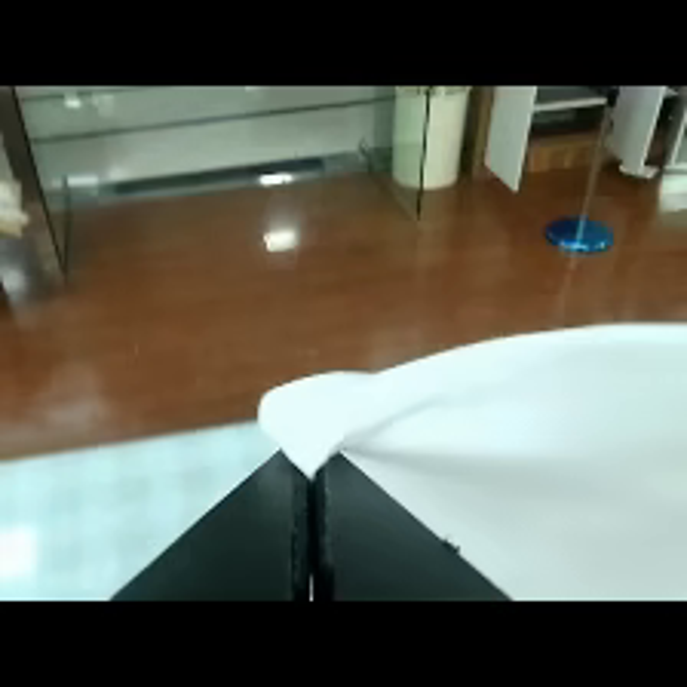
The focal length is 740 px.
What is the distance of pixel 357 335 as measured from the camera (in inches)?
81.16

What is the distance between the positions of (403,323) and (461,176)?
0.954 metres

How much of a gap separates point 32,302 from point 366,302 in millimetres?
1010

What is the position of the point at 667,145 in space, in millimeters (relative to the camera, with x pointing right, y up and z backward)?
(1290, 781, -2740)

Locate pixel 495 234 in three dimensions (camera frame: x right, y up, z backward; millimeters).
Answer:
(583, 403, -2456)

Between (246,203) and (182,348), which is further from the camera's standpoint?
(246,203)

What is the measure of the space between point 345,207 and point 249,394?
1.009 metres

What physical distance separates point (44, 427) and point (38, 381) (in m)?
0.186

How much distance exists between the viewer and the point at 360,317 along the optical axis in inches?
83.91

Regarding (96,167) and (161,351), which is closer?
(161,351)

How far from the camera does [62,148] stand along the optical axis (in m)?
2.536

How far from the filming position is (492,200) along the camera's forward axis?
2.634 meters

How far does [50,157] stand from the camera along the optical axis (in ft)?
8.353

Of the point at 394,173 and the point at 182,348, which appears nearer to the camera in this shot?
the point at 182,348

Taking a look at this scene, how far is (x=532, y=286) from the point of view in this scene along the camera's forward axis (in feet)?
7.297

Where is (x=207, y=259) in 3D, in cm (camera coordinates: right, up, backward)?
(-36.7, 31.2, -239.1)

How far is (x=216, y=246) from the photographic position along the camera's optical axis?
245.1 centimetres

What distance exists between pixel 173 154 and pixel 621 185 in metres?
1.630

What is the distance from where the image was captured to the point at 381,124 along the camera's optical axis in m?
2.733

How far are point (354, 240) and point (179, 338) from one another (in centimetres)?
71.6

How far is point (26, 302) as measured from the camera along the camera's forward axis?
2231 millimetres
